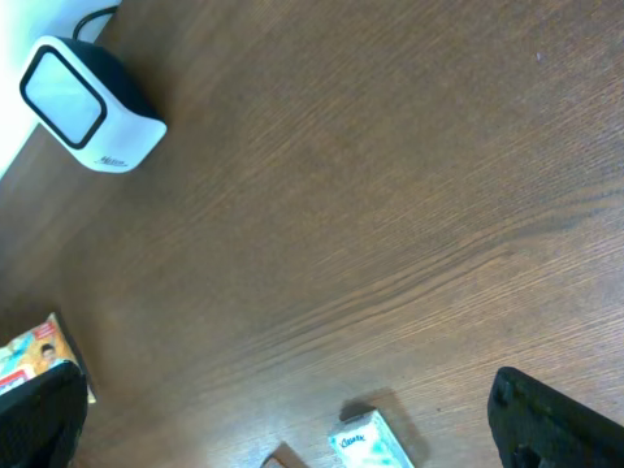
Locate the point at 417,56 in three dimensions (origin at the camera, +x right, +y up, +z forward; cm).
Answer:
(8.3, 14.0, 33.5)

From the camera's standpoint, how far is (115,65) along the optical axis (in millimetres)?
434

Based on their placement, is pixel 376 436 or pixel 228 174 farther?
pixel 228 174

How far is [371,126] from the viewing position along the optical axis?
0.360m

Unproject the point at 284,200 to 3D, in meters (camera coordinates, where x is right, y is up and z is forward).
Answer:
(-0.028, 0.032, 0.407)

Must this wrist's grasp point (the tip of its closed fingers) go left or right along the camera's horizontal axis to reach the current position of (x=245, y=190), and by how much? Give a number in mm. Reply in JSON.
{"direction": "left", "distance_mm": 62}

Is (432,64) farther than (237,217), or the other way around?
(237,217)

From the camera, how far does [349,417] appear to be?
42.3cm

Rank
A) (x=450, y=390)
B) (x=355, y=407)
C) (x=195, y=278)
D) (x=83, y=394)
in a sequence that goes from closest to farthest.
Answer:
1. (x=83, y=394)
2. (x=450, y=390)
3. (x=355, y=407)
4. (x=195, y=278)

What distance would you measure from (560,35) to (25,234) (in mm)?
674

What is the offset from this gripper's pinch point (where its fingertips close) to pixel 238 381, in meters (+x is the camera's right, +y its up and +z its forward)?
(-0.077, -0.132, 0.378)

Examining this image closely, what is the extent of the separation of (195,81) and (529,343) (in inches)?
15.24

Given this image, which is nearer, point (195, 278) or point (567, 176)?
point (567, 176)

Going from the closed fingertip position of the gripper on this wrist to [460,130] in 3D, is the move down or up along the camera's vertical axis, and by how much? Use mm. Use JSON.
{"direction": "up", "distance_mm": 115}

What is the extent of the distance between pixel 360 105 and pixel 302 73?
63mm

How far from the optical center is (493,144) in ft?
1.068

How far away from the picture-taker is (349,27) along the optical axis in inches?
13.87

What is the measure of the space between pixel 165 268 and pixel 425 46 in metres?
0.356

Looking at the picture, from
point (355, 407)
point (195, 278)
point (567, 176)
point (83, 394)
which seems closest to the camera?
point (83, 394)

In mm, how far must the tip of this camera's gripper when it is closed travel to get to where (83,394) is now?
46

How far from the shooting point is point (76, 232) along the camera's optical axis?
21.30 inches

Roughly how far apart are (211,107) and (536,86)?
28.6 centimetres

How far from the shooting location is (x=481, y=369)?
361 mm

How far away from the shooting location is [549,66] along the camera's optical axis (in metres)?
0.302

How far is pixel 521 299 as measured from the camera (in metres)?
0.338

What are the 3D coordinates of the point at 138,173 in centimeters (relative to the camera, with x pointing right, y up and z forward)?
(-20.2, 7.0, 47.7)

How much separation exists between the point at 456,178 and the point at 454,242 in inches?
2.03
